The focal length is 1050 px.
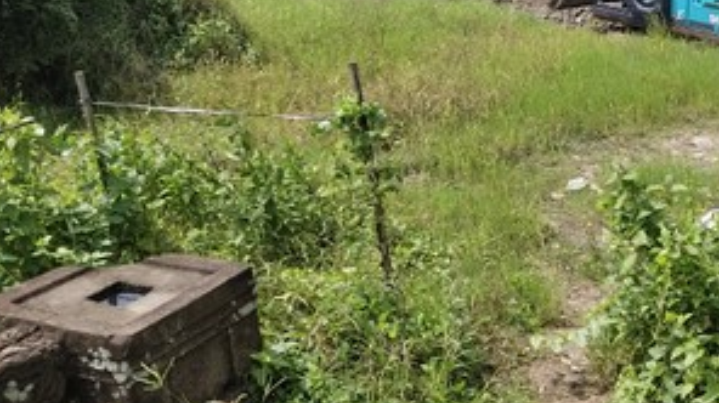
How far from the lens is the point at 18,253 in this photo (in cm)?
489

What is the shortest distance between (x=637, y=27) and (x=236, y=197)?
7.21m

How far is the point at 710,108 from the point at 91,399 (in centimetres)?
587

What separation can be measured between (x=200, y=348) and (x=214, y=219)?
1.71 metres

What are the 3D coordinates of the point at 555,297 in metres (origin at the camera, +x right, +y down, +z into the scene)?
(1.00, 0.49, 5.29)

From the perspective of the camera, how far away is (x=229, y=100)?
878cm

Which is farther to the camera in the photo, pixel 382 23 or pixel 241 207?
pixel 382 23

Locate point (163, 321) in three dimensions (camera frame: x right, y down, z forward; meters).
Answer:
(-0.70, 0.43, 3.94)

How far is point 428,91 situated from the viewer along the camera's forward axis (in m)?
8.42

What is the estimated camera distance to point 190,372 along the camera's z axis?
4143mm

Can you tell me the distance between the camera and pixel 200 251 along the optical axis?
5498 millimetres

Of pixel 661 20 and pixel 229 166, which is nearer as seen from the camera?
pixel 229 166

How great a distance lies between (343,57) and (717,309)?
6304 mm

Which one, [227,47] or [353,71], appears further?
[227,47]

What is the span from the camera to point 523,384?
4.57 metres

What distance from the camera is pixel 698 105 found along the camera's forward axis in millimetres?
8252

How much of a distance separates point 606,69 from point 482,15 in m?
3.18

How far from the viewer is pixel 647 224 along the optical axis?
436cm

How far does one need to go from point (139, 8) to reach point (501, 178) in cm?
518

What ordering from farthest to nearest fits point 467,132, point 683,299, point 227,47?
point 227,47, point 467,132, point 683,299

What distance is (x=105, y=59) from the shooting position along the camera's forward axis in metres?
9.77

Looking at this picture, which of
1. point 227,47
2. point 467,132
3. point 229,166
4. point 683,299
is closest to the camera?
point 683,299

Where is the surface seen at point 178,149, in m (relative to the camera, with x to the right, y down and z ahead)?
(-1.04, -0.31, 6.23)
